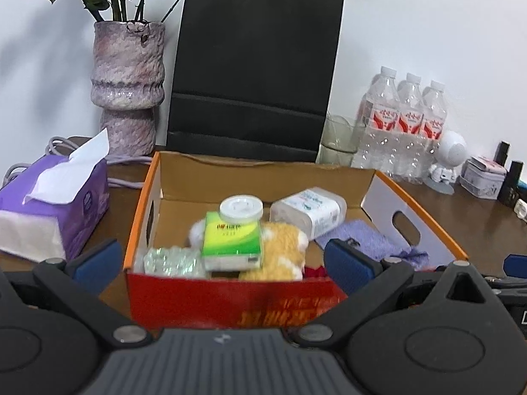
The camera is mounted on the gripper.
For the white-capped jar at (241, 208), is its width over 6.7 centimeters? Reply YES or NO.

NO

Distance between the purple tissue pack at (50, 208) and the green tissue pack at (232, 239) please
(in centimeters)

16.8 centimeters

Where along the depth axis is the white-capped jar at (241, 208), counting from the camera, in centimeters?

29.1 centimeters

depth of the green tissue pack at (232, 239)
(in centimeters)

26.2 centimeters

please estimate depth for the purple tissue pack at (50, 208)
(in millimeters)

259 millimeters

